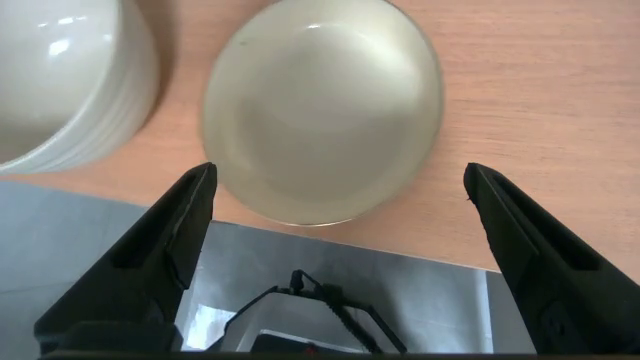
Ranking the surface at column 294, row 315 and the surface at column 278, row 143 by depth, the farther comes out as the surface at column 294, row 315.
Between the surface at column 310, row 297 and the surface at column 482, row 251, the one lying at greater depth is the surface at column 310, row 297.
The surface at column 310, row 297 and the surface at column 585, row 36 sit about eighty-two centimetres from each other.
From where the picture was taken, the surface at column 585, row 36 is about seventeen centimetres away.
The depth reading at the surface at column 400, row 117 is nineteen centimetres.
